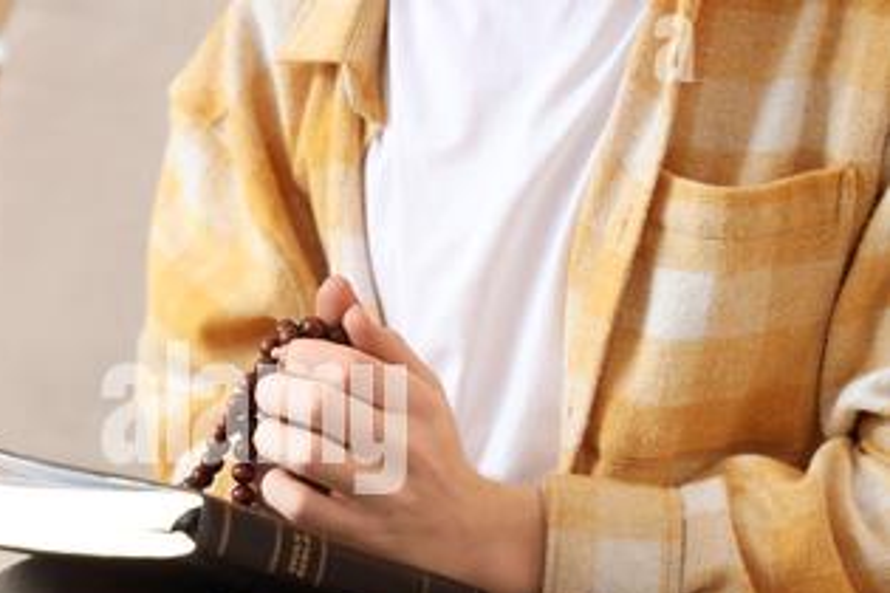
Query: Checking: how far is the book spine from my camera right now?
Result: roughly 1.47 m
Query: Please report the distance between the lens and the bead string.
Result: roughly 1.60 m
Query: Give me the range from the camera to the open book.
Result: roughly 1.41 m
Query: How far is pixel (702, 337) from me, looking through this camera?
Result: roughly 1.60 m
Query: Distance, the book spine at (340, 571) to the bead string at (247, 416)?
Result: roughly 0.15 m
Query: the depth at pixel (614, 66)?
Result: roughly 1.65 m
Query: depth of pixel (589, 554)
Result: roughly 1.56 m
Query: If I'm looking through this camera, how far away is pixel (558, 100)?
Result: roughly 1.67 m
